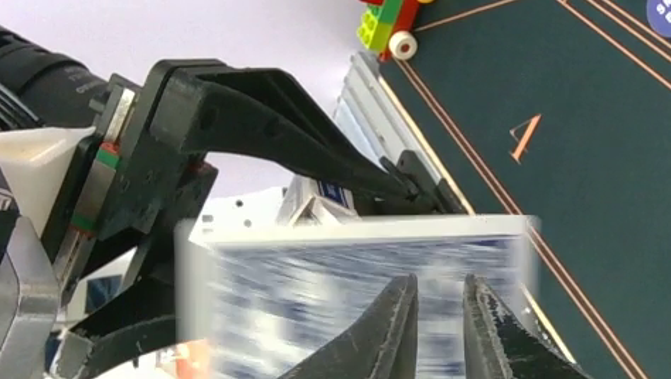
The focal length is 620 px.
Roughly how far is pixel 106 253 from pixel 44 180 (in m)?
0.04

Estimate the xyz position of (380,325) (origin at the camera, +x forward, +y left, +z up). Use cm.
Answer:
(10.6, -0.8, -2.4)

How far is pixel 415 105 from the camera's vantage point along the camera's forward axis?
0.64 metres

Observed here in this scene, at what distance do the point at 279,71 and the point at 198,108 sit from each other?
81 millimetres

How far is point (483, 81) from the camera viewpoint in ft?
1.75

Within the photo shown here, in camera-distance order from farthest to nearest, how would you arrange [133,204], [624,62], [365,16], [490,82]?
[365,16] → [490,82] → [624,62] → [133,204]

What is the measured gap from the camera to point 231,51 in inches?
29.29

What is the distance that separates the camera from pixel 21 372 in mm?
162

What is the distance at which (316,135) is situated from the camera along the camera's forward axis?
25.9cm

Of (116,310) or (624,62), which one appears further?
(624,62)

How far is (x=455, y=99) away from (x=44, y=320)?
1.531 ft

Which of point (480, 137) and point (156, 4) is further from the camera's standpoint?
point (156, 4)

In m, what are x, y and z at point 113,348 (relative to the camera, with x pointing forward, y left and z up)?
(0.225, 0.075, -0.055)

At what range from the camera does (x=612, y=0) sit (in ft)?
1.31

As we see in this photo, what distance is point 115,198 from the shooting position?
20.2 cm

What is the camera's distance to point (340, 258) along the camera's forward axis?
0.20m

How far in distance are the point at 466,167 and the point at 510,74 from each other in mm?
96

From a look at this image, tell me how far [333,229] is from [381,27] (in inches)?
18.50

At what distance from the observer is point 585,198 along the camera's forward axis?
41.2cm

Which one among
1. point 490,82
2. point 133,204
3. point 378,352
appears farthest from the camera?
point 490,82

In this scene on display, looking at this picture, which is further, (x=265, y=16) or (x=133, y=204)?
(x=265, y=16)

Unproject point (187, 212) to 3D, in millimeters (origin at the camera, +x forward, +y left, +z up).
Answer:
(265, 59, -10)

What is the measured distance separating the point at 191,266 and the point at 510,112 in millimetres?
330
